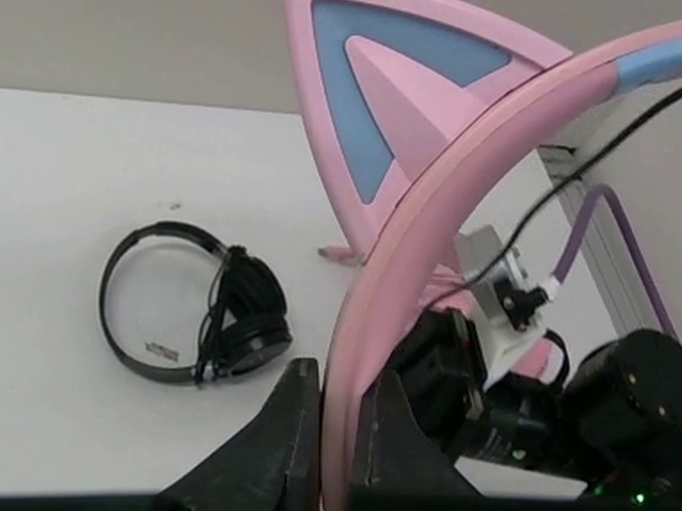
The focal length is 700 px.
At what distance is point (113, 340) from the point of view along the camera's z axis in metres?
0.61

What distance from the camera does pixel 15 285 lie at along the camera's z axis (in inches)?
24.73

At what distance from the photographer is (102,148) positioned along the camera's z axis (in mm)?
742

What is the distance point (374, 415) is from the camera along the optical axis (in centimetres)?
10.7

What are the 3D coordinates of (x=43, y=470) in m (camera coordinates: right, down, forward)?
(-0.234, 0.170, 0.551)

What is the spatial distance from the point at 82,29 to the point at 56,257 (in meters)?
0.23

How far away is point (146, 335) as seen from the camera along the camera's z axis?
644mm

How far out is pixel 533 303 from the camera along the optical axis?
365 mm

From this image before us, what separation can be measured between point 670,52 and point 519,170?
86.5cm

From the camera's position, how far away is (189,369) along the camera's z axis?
61.4cm

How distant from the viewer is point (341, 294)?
74.2cm

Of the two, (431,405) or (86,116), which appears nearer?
(431,405)

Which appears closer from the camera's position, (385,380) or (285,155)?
(385,380)

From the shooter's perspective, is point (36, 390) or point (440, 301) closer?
point (440, 301)

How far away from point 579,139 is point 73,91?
2.299 feet

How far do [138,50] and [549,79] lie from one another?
0.69 meters

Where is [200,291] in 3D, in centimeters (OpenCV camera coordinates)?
(-13.6, 3.5, 68.8)

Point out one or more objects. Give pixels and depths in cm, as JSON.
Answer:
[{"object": "cat ear", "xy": [394, 82], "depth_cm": 12.5}]
